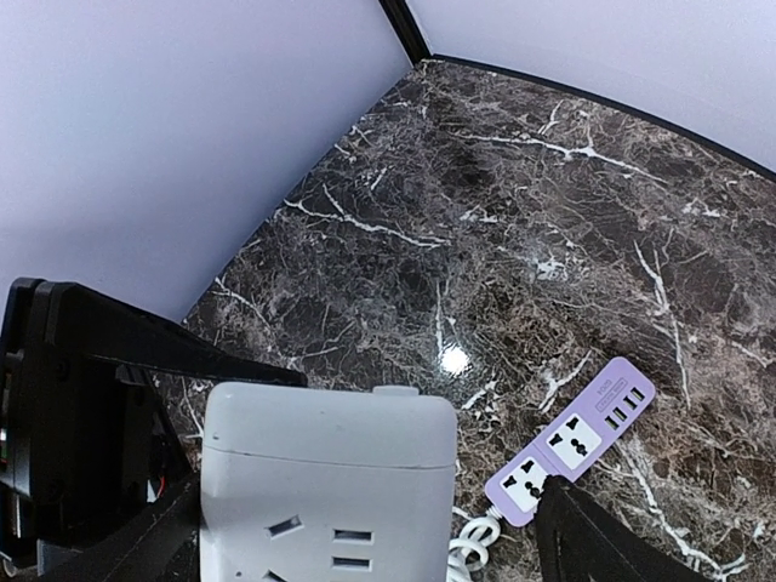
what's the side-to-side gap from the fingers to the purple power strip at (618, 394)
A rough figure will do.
right by 19 centimetres

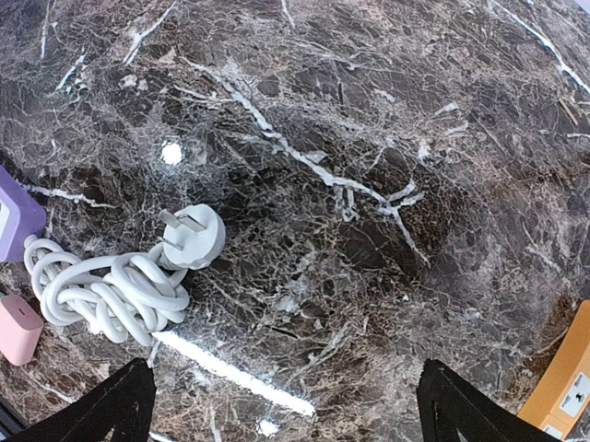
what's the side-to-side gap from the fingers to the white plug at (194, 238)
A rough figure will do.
left by 5 centimetres

